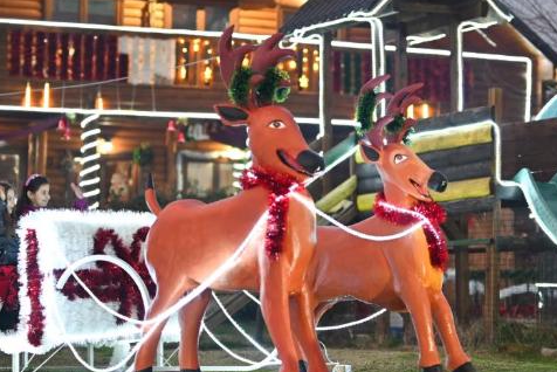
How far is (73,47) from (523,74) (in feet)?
30.2

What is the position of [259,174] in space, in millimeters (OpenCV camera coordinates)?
(-120, -69, 9702)

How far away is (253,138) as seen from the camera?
31.9 ft

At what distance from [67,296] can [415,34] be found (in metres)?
7.09

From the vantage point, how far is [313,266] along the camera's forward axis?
34.9ft

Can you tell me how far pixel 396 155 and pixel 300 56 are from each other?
641 inches

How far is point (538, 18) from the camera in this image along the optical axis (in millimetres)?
34648

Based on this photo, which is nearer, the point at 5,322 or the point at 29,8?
the point at 5,322

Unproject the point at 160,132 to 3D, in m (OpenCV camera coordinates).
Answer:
(-2.20, -1.00, 29.19)

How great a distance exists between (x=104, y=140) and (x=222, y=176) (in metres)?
2.37

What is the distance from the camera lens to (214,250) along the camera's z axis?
9962 millimetres

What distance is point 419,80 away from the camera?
2724 centimetres

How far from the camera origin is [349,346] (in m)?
17.2

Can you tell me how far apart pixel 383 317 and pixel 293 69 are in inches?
384

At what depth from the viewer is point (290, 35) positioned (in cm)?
1838

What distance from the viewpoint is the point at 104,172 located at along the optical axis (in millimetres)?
28618

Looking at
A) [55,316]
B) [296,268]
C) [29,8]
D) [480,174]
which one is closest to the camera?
[296,268]

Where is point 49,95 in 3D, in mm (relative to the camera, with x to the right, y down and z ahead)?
(-3743, -1486, 25643)

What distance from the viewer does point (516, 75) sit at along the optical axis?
32.1 metres

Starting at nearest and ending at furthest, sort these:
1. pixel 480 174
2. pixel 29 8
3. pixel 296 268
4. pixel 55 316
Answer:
pixel 296 268, pixel 55 316, pixel 480 174, pixel 29 8

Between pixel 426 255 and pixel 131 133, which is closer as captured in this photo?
pixel 426 255

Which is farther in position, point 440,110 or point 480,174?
point 440,110

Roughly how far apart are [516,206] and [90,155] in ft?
37.4
